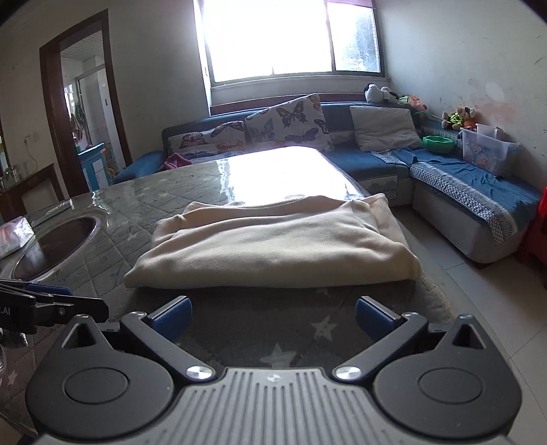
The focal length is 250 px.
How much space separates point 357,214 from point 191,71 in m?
2.090

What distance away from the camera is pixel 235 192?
43.5 centimetres

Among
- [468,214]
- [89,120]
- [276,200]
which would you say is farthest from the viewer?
[89,120]

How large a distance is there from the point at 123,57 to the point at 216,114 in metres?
1.069

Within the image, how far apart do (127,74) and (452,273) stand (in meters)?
2.714

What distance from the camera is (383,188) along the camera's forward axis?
1.519 metres

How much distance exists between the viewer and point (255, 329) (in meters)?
0.187

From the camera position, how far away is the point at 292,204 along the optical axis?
31.0 centimetres

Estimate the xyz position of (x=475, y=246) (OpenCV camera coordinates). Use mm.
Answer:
(1045, 49, 1014)

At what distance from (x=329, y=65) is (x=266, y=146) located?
1586 millimetres

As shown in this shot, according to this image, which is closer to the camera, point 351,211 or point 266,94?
point 351,211

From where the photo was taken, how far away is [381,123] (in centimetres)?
183.0

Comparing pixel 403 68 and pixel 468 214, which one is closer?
pixel 468 214

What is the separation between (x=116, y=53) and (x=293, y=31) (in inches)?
73.36

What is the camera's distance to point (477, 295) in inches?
35.74

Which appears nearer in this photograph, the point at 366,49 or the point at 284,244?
the point at 284,244

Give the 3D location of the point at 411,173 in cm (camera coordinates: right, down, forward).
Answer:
(90.3, -41.8, 145.2)

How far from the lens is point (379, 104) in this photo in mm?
1901

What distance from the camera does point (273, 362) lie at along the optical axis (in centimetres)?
16.0

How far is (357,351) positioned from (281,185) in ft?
1.071

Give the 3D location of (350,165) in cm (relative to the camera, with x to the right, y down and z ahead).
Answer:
(49.2, -46.2, 154.4)

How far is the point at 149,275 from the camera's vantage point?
217mm

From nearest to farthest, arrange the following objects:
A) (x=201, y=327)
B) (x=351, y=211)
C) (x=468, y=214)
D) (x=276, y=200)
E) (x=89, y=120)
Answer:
(x=201, y=327) → (x=351, y=211) → (x=276, y=200) → (x=468, y=214) → (x=89, y=120)
